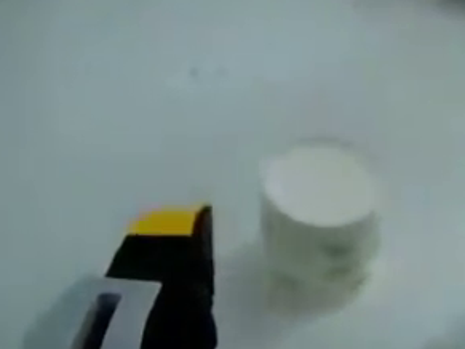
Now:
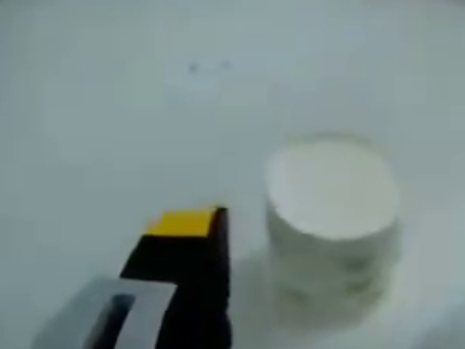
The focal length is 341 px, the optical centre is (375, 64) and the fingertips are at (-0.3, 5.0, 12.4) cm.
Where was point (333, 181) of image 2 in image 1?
[320, 180]
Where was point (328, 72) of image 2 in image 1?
[320, 80]
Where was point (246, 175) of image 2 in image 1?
[240, 176]
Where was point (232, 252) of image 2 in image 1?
[216, 251]
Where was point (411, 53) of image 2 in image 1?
[400, 63]
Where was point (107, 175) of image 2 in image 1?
[105, 172]
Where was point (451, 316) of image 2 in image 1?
[451, 325]
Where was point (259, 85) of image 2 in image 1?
[253, 90]
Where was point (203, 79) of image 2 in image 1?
[199, 83]
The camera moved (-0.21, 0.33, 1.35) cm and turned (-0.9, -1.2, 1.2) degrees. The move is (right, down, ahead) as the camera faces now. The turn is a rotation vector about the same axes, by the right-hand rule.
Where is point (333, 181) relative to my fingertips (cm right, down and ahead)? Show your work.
Same point in image 1: (320, 180)
Lens distortion: small
With the camera's turn undone = (320, 180) rotated by (0.9, 1.2, -1.2) degrees = (330, 175)
Parallax in y = 175 − 181 = -6 px, too small to triangulate
Depth ≈ 11.7 cm
Right of the camera ≈ -1.5 cm
Down from the camera ≈ 4.2 cm
Offset = (right, down, depth) − fingertips = (-1.5, 4.2, 11.7) − (-0.3, 5.0, 12.4) = (-1.2, -0.8, -0.7) cm
Between the fingers? yes
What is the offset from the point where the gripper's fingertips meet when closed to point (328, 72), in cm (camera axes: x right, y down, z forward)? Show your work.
Same point in image 1: (320, 80)
Lens distortion: small
With the camera's turn undone = (320, 80) rotated by (0.9, 1.2, -1.2) degrees = (328, 76)
Parallax in y = 76 − 72 = 4 px, too small to triangulate
Depth ≈ 32.3 cm
Right of the camera = (x − centre x) × depth / focal length = (328 − 375) × 32.3 / 341 = -4.5 cm
Down from the camera = (y − centre y) × depth / focal length = (72 − 64) × 32.3 / 341 = 0.8 cm
Offset = (right, down, depth) − fingertips = (-4.5, 0.8, 32.3) − (-0.3, 5.0, 12.4) = (-4.2, -4.2, 19.9) cm
Between the fingers? no
